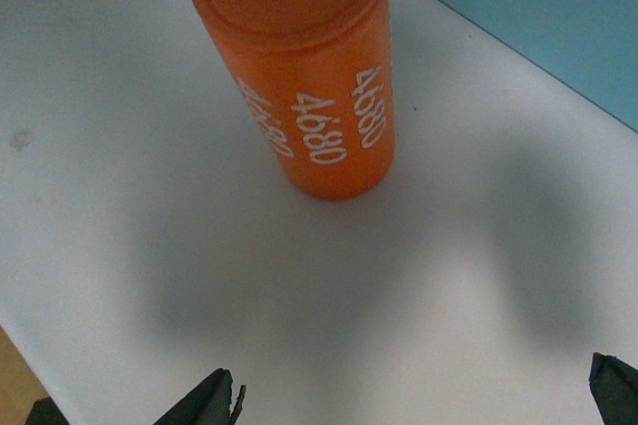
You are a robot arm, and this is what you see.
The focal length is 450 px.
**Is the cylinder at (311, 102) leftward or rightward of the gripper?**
From what I can see, left.

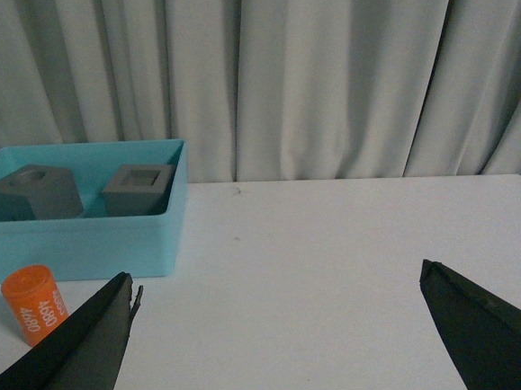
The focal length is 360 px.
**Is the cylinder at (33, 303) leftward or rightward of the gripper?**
From what I can see, left.

